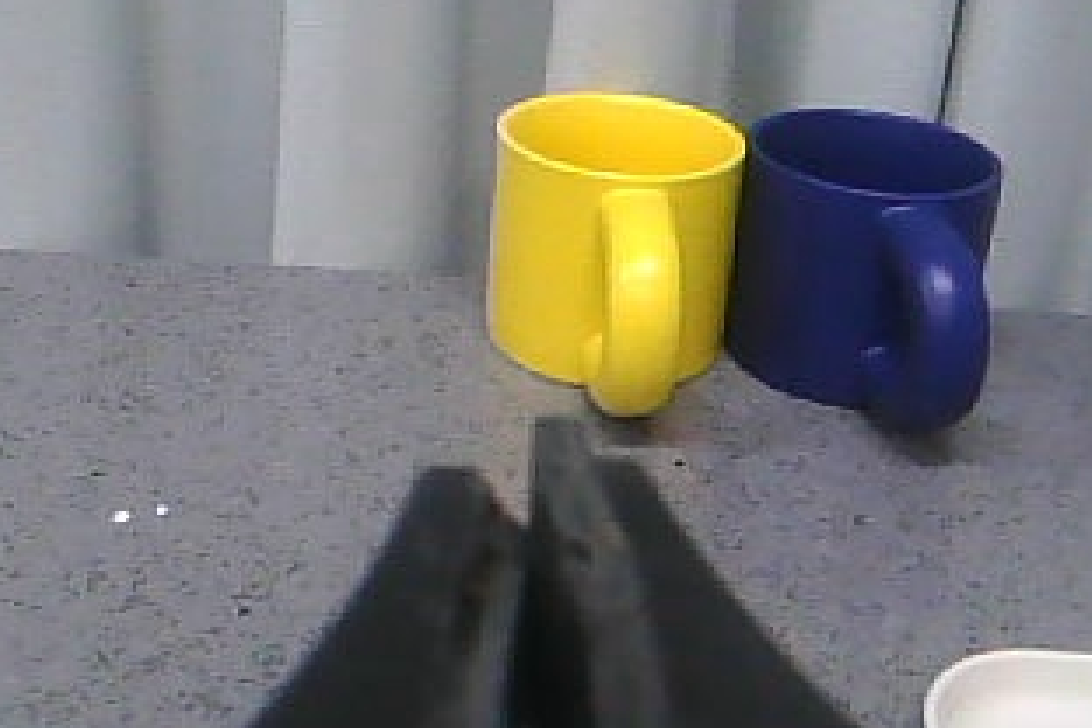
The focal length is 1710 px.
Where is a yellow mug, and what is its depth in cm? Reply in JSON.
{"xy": [614, 183], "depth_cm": 57.1}
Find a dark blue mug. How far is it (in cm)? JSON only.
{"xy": [862, 225], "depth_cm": 57.2}
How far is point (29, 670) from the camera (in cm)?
43.9
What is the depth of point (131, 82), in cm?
67.3
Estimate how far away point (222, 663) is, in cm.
44.5
